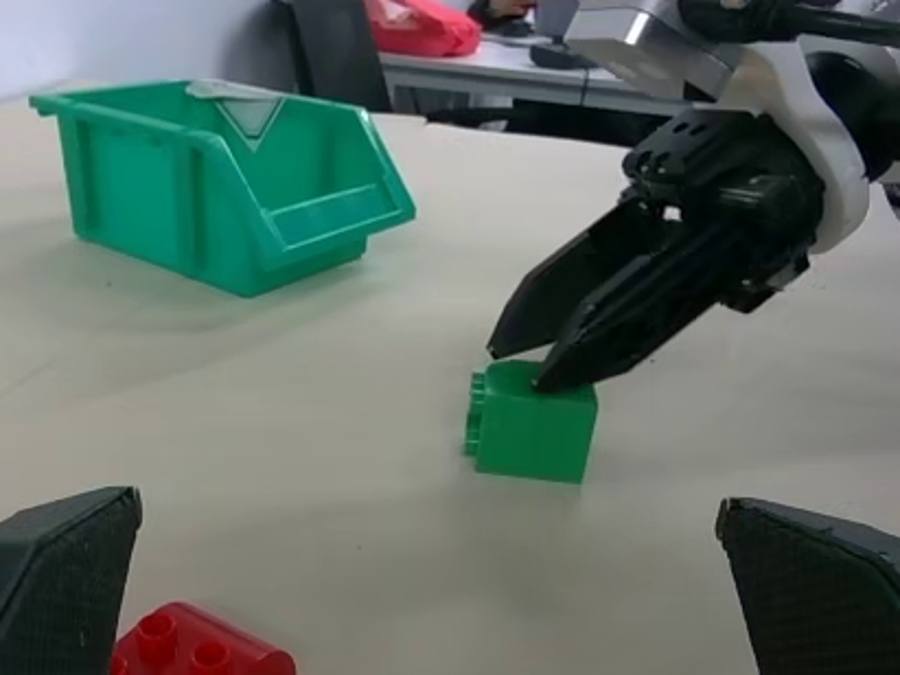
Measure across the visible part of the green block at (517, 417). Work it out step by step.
Actual size ~ 4.2 cm
Endpoints: (470, 412), (591, 427)
Size in the image = sqrt((591 - 470)**2 + (427 - 412)**2) = 122 px
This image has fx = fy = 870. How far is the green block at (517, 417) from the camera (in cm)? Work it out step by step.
Distance from the camera = focal length * actual size / size in the image = 870 * 4.2 / 122 = 30.0 cm
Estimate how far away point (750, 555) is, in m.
0.10
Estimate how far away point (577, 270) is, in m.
0.33
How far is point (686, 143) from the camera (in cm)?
28.8
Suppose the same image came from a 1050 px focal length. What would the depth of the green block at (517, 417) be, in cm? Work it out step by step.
Distance from the camera = focal length * actual size / size in the image = 1050 * 4.2 / 122 = 36.1 cm
